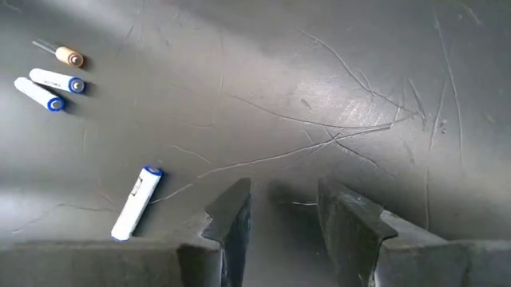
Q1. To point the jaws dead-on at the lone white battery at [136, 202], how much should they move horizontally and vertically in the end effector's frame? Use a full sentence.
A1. The planar move that aligns the end effector with the lone white battery at [136, 202] is 3.0 inches left and 0.8 inches down.

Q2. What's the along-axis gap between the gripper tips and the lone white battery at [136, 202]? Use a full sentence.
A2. Measured along the approach axis, the fingertips are short of the lone white battery at [136, 202] by 0.9 inches.

